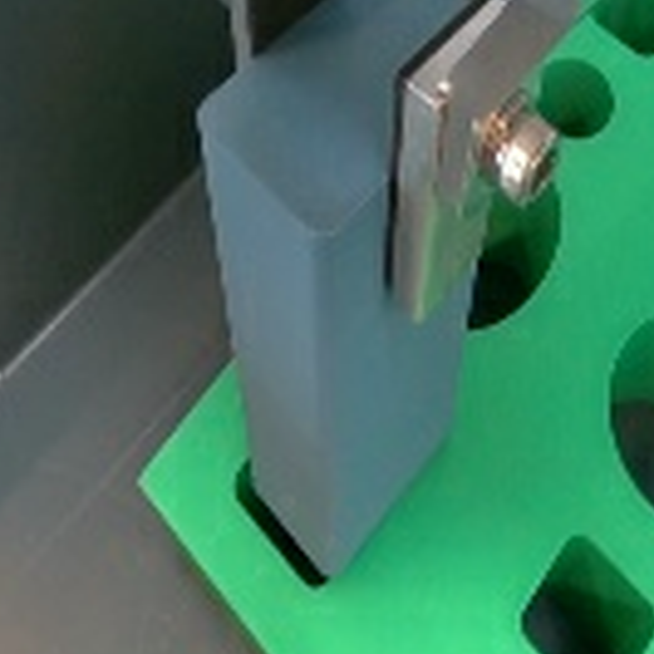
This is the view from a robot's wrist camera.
Question: Q: distance between the surface at <22, 115> and the surface at <7, 208>?
a: 2.6 cm
b: 1.2 cm
Answer: a

Question: Could you estimate how far the surface at <22, 115> is from the camera?
a: 190.2 cm
b: 50.1 cm
c: 25.7 cm
d: 97.6 cm
Answer: c

Question: Tell me how far into the scene the surface at <110, 464> sits, measured from the camera.
a: 27.1 cm
b: 62.5 cm
c: 41.1 cm
d: 17.8 cm
Answer: a

Question: I need to know if the surface at <204, 223> is closer than 20 cm to the camera.
a: Yes
b: No
Answer: b

Question: Give me the direct distance from the surface at <204, 223> to the surface at <115, 105>.
a: 4.8 cm
b: 3.2 cm
Answer: a

Question: How much larger is the depth of the surface at <115, 105> than that of the surface at <548, 533>?
a: 3.8 cm
b: 7.4 cm
Answer: b

